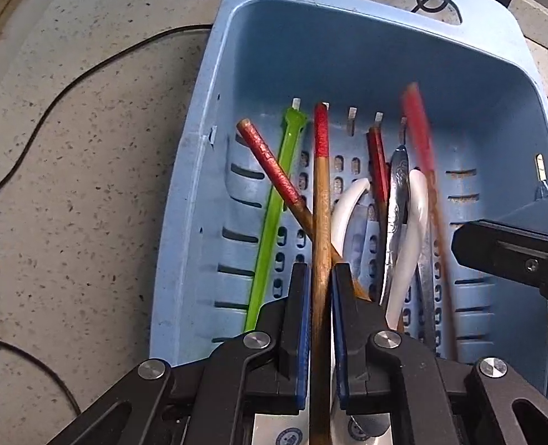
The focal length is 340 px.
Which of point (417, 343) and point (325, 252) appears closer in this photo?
point (417, 343)

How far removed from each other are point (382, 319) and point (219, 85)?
10.3cm

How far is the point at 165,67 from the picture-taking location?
205 mm

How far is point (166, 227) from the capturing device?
0.337 ft

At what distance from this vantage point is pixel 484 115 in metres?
0.181

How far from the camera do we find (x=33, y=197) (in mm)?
174

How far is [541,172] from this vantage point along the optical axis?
0.140 metres

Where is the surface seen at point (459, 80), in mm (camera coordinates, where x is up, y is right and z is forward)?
(81, 106, 163)

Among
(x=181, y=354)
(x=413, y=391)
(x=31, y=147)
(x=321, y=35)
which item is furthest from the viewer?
(x=31, y=147)

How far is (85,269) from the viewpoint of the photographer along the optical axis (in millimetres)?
171

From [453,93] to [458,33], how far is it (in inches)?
1.64

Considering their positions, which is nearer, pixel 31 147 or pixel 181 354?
pixel 181 354

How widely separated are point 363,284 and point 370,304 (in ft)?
0.281

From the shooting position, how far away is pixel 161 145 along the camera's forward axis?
19.4 centimetres

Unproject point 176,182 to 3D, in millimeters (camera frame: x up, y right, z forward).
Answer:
(12, -31, 106)

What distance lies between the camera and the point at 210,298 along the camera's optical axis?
148mm

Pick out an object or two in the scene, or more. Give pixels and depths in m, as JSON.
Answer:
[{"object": "green utensil", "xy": [272, 215], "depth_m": 0.183}, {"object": "blue basket", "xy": [372, 31], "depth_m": 0.142}]

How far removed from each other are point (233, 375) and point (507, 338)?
0.164 meters
